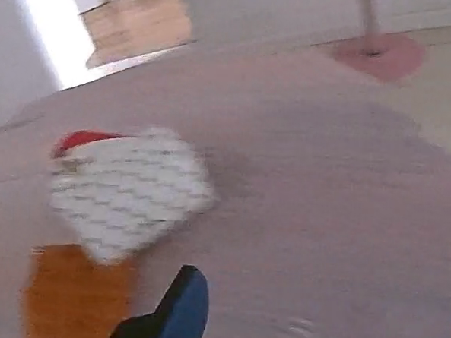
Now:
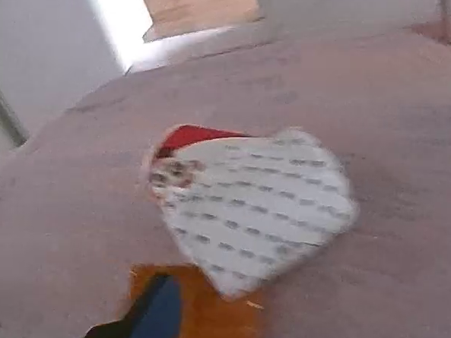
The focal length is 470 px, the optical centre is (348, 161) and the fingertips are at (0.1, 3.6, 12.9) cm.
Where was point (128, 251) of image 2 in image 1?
[32, 236]
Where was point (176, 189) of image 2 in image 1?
[64, 179]
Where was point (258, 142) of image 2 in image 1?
[133, 139]
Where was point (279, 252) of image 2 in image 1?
[143, 227]
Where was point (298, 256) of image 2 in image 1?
[159, 230]
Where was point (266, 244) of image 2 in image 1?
[133, 221]
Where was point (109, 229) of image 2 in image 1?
[20, 220]
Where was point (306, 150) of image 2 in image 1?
[168, 142]
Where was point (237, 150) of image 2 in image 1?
[115, 146]
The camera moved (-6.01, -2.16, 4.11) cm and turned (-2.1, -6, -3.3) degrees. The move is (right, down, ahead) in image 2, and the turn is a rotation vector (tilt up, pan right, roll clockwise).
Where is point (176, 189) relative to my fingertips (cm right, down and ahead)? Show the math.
Match in image 1: (64, 179)
Lens distortion: too large to triangulate
Estimated depth ≈ 22.4 cm
Right of the camera ≈ -8.6 cm
Down from the camera ≈ 1.4 cm
Offset = (right, down, depth) - fingertips = (-8.6, 1.4, 22.4) - (0.1, 3.6, 12.9) = (-8.7, -2.2, 9.5) cm
Would the fingertips close on that exact spot? no
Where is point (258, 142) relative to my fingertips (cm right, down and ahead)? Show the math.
Match in image 1: (133, 139)
Lens distortion: too large to triangulate
Estimated depth ≈ 24.7 cm
Right of the camera = (x - centre x) * depth / focal length = (258 - 348) * 24.7 / 470 = -4.7 cm
Down from the camera = (y - centre y) * depth / focal length = (142 - 161) * 24.7 / 470 = -1.0 cm
Offset = (right, down, depth) - fingertips = (-4.7, -1.0, 24.7) - (0.1, 3.6, 12.9) = (-4.8, -4.6, 11.8) cm
Would the fingertips close on that exact spot? no
